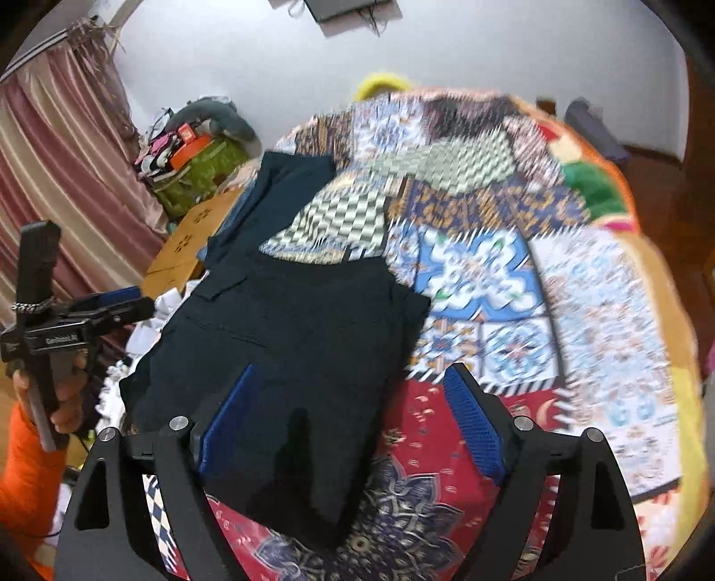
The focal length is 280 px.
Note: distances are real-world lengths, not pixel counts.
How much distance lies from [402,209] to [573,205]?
23.5 cm

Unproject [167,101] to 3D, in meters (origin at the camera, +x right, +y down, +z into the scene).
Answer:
(-1.307, -1.402, 1.283)

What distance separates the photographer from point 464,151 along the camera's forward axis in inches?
17.50

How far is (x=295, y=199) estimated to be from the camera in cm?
53.9

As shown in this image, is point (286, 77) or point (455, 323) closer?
point (455, 323)

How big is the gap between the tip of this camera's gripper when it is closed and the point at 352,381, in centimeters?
4.7

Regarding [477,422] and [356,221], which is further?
[356,221]

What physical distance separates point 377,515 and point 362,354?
109 millimetres

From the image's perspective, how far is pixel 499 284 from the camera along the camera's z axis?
24.7 centimetres

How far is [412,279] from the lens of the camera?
282 mm

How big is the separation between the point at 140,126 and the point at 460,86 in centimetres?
222.5

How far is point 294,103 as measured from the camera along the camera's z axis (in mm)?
1331

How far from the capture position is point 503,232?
27.7 cm

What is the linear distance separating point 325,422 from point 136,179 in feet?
6.957

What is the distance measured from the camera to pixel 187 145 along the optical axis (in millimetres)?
1233

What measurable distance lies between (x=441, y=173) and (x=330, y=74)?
1.266 meters

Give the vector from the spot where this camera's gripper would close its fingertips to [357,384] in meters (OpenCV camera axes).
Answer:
(0.004, 0.020, 0.042)

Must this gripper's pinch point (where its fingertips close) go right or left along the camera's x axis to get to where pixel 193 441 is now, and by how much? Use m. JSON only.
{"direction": "left", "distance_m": 0.048}

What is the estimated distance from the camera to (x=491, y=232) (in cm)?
29.0

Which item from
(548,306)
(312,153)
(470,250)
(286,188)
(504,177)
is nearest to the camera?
(548,306)

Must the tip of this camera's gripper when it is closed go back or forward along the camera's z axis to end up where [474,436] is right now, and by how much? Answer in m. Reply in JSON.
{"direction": "back", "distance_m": 0.050}

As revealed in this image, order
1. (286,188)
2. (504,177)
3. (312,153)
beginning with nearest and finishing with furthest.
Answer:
(504,177) → (286,188) → (312,153)

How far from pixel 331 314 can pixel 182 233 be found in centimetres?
88.3

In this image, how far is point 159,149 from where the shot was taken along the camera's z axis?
4.021 ft

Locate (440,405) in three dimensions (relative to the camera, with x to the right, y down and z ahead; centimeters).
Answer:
(6.4, 7.6, 17.4)

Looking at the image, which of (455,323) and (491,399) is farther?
(455,323)

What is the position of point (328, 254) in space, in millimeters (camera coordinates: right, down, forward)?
(-25, -48, 321)
